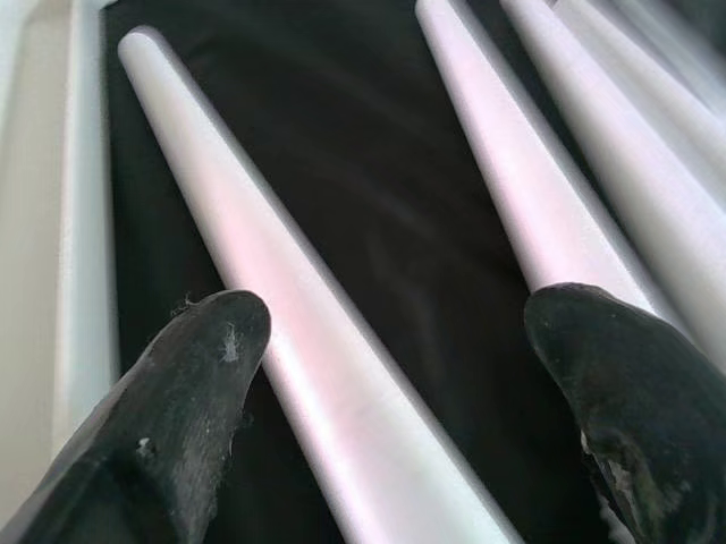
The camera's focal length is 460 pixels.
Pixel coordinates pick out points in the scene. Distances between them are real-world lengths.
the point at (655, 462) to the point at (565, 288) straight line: 1.4 inches.
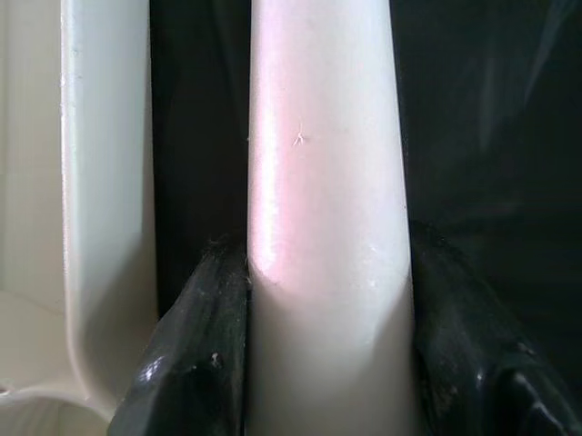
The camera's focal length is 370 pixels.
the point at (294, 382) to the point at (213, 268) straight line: 1.0 inches.
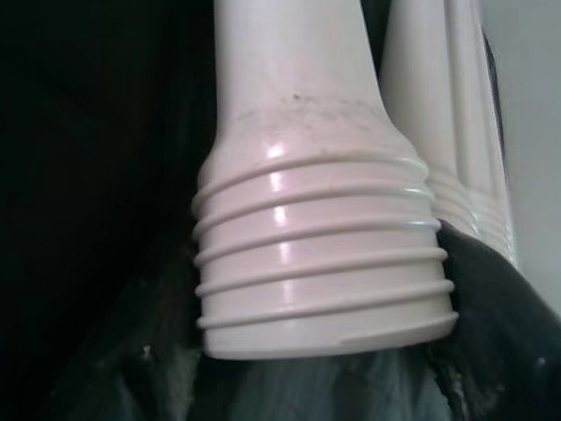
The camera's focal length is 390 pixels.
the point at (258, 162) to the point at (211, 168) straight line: 0.4 inches.
